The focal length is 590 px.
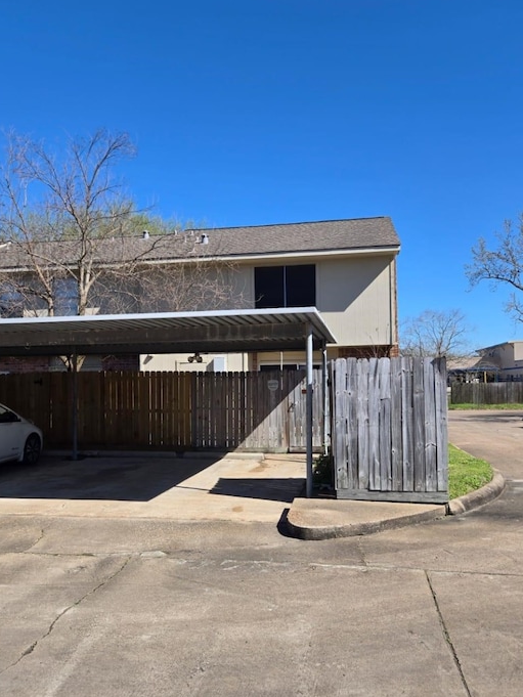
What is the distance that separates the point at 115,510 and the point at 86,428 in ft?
23.2

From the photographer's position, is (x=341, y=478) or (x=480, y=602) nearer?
(x=480, y=602)

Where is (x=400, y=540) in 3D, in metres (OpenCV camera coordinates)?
(1.54, 2.13, 6.48)

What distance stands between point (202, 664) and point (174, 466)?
9.08m

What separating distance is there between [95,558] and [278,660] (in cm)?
292

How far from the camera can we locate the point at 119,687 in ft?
11.1

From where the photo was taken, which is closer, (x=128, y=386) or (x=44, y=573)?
(x=44, y=573)

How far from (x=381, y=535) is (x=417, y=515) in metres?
0.72

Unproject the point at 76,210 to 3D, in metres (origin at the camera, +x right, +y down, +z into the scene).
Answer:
(-5.03, -3.74, 16.06)

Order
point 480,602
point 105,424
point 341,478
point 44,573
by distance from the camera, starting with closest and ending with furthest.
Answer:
point 480,602 < point 44,573 < point 341,478 < point 105,424

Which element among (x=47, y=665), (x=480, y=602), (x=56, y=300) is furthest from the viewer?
(x=56, y=300)

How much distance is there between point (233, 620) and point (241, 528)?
2.80m

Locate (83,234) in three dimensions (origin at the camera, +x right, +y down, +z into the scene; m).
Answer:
(-4.79, -3.04, 15.86)

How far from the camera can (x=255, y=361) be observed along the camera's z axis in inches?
793

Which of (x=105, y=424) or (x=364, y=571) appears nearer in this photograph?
(x=364, y=571)

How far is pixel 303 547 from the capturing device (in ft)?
20.7

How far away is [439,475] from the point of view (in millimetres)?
7731

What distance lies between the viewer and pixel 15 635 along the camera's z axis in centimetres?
411

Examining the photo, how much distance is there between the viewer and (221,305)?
19.3 metres

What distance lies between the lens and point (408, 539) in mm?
6508

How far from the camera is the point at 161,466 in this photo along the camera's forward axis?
12.6m

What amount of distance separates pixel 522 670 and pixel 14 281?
1713cm

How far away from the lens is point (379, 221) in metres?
21.8
